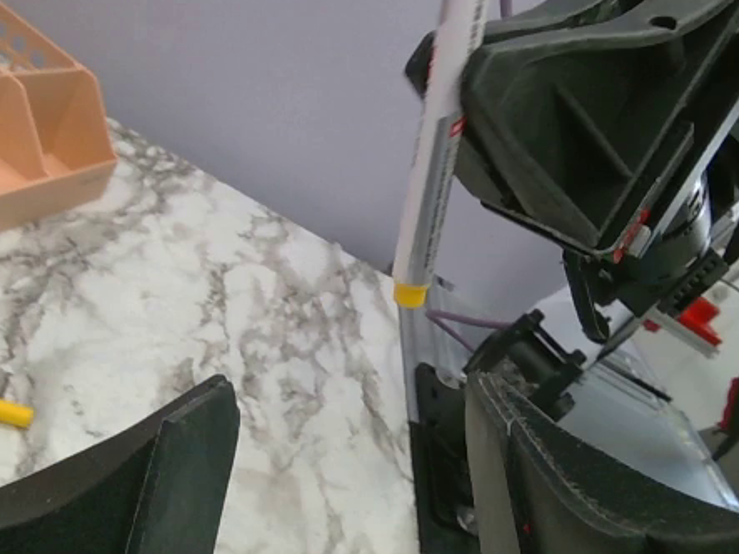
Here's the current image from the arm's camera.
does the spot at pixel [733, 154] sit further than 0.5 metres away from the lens no
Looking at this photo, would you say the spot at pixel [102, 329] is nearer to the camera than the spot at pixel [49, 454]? no
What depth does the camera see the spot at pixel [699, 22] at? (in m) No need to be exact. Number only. 0.19
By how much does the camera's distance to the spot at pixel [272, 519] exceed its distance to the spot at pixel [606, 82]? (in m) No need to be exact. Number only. 0.23
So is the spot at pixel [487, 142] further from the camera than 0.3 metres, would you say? no
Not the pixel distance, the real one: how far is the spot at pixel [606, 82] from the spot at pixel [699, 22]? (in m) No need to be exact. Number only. 0.03
